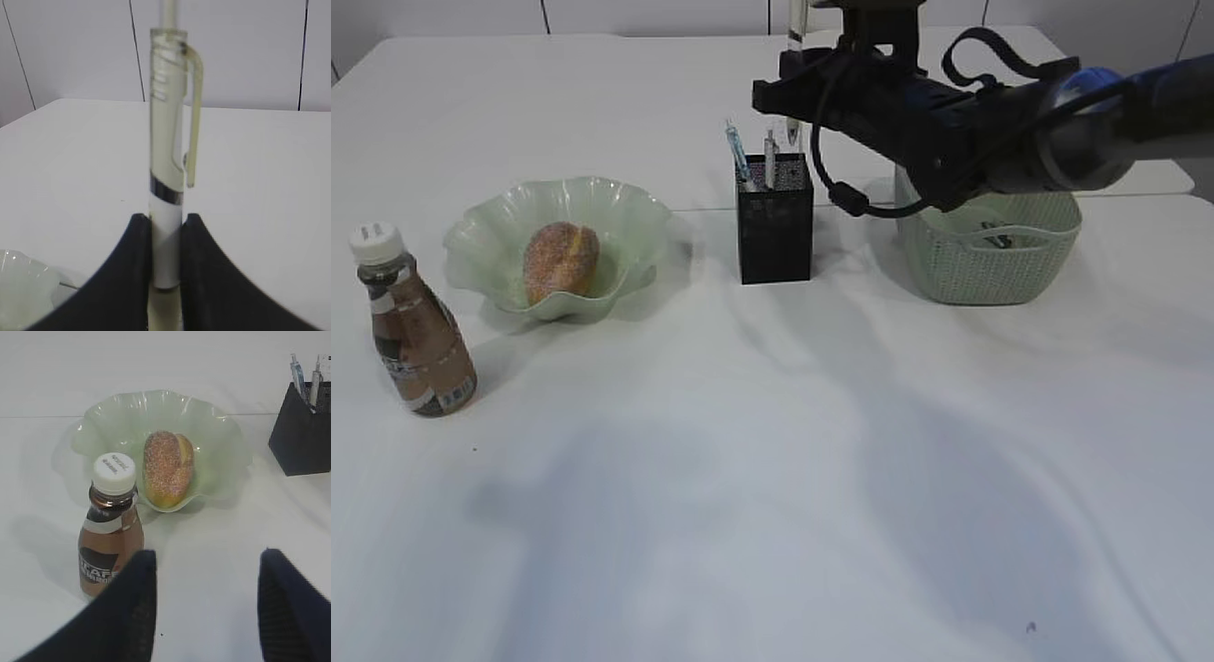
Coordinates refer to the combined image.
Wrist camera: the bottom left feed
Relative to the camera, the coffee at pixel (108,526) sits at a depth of 34.0 cm.
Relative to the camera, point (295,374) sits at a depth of 52.4 cm.
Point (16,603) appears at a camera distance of 41.6 cm.
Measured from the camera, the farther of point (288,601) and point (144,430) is point (144,430).
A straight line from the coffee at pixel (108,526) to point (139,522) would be 3.5 cm long.
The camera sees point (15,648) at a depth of 38.8 cm.
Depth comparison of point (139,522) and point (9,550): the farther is point (9,550).
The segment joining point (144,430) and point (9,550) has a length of 23.6 cm.
